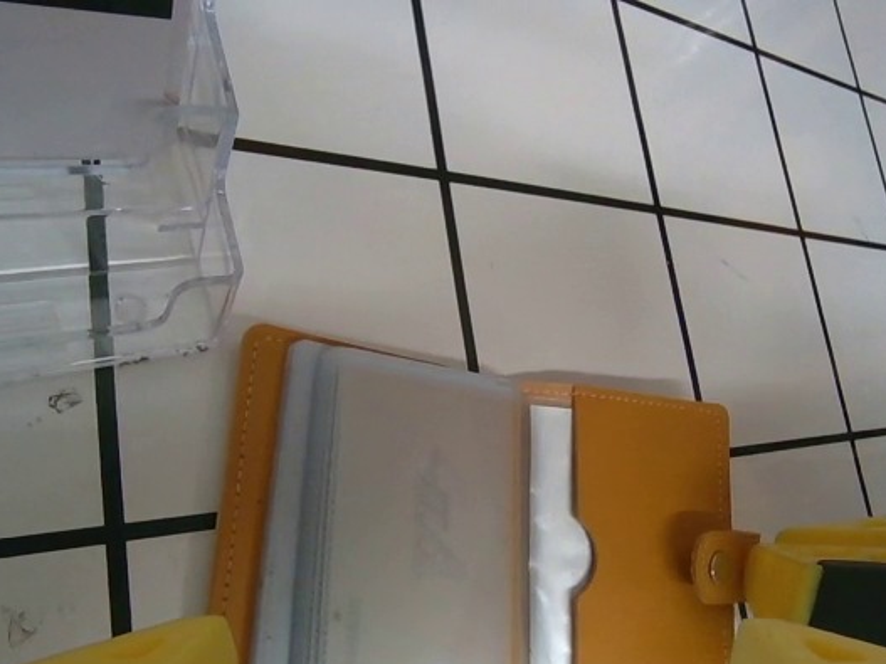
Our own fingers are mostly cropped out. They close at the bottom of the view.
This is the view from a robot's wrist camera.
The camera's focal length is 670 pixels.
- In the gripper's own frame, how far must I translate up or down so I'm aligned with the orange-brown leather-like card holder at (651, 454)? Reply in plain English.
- Move 3.3 centimeters down.
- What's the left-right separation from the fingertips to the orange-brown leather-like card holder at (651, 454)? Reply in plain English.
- My estimate is 5.3 centimeters to the right.
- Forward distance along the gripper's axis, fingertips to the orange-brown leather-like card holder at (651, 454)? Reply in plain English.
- About 11.1 centimeters, forward only.
